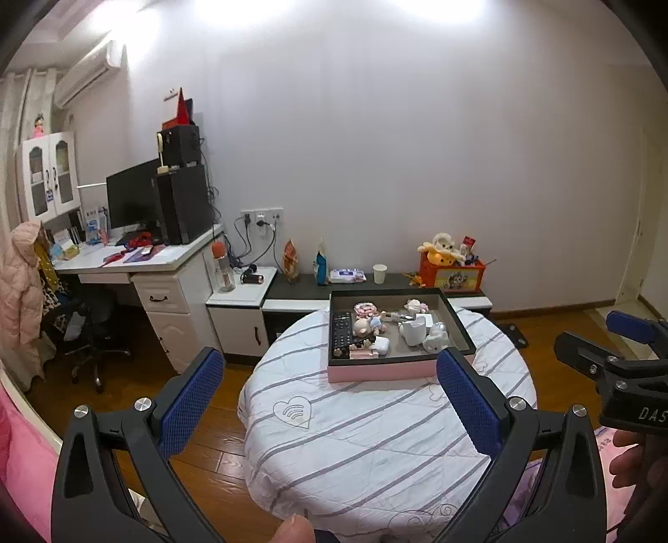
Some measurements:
What is the depth value of the spot at (x=413, y=329)?
(1) 0.490 m (2) 0.269 m (3) 0.147 m (4) 0.081 m
-> 1
Measure how much further back the spot at (x=127, y=147) is relative to the spot at (x=216, y=77).
(1) 0.169 m (2) 0.113 m
-> 1
Distance of the spot at (x=383, y=85) from the lens?
(1) 1.028 m (2) 3.979 m (3) 2.022 m (4) 7.830 m
-> 1
